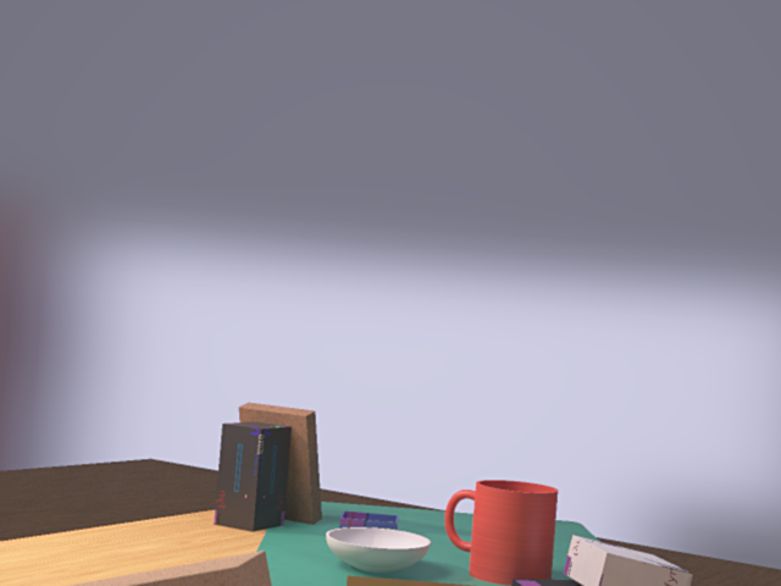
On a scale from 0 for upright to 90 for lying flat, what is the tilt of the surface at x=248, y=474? 0 deg
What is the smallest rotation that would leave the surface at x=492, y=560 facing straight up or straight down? 90 deg
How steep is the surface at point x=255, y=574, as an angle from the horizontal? 74 deg
